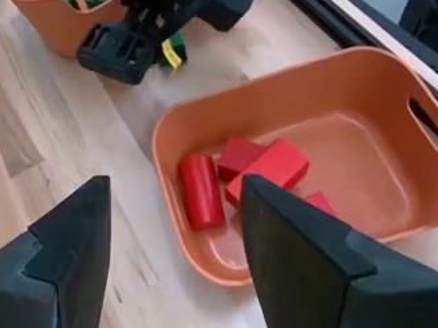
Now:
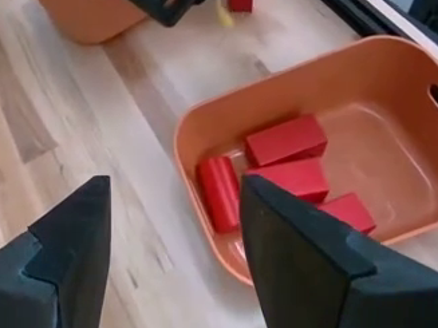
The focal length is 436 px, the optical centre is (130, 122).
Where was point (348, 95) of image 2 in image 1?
[330, 108]
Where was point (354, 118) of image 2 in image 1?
[336, 130]
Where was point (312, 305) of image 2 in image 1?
on the gripper
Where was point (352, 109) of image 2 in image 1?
[335, 117]
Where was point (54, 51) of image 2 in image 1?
[41, 65]
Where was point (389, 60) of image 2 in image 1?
[369, 71]
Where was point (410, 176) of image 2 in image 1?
[391, 188]
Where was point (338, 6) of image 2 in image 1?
[320, 19]
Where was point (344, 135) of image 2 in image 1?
[326, 148]
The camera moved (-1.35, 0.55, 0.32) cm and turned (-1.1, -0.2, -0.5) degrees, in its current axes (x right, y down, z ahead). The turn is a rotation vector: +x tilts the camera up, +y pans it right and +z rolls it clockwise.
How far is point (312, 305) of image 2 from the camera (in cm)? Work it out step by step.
Match in image 1: it moves with the camera, so can't triangulate
Estimated depth ≈ 7.1 cm
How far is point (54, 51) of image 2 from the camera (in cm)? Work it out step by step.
Match in image 1: (41, 65)
Lens distortion: small
With the camera's turn undone = (41, 65) rotated by (1.1, 0.2, 0.5) degrees = (43, 56)
Disparity in x = 43 − 54 = -11 px
Pixels from centre = 43 − 130 = -87 px
Depth = (focal length × move right − pixels from centre × move ahead) / disparity = (436 × (-1.35) − (-87) × 0.32) / (-11) = (-588.6 − (-27.84)) / (-11) = -560.76 / (-11) = 51.0 cm
